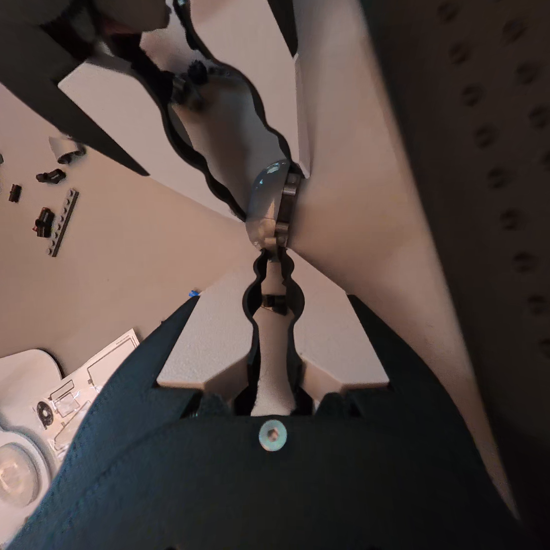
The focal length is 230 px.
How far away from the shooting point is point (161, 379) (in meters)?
0.06

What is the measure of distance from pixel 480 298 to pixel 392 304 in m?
0.04

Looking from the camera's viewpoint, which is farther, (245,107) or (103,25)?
(245,107)

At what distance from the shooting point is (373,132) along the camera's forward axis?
0.476 feet

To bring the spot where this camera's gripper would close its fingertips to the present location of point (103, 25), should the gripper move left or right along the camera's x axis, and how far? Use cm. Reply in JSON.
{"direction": "left", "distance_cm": 6.5}

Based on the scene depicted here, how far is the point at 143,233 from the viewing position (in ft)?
0.62

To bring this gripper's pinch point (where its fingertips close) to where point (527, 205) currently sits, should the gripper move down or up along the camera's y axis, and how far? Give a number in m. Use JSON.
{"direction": "up", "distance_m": 0.018}

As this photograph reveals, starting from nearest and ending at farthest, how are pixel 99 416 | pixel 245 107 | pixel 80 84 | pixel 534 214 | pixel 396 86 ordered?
pixel 99 416 → pixel 80 84 → pixel 534 214 → pixel 396 86 → pixel 245 107

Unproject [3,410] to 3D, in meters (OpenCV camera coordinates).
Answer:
(-0.276, 0.138, 0.235)

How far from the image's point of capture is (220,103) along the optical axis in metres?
0.17

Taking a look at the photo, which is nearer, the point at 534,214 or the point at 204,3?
the point at 204,3

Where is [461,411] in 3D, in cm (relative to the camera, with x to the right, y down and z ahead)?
(11.5, 8.4, 14.2)

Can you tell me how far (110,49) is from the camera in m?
0.09

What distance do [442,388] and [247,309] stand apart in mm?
65

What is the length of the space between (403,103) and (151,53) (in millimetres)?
188

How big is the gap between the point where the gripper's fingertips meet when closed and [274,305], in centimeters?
3.8

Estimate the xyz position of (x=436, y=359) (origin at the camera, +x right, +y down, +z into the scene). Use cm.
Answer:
(10.1, 5.3, 14.4)

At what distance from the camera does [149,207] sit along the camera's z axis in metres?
0.19

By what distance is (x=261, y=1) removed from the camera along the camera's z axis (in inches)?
3.07

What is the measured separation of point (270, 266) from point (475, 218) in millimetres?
119

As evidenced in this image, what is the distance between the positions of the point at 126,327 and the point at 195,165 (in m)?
0.16

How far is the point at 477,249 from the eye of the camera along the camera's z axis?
0.12m

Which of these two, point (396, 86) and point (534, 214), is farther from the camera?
point (396, 86)

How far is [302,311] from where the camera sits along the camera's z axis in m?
0.09

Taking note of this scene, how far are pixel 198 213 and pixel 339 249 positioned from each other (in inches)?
4.26

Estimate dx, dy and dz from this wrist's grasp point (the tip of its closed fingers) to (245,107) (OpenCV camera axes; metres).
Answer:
(-0.021, -0.103, 0.012)

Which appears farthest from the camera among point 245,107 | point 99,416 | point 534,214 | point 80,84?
point 245,107
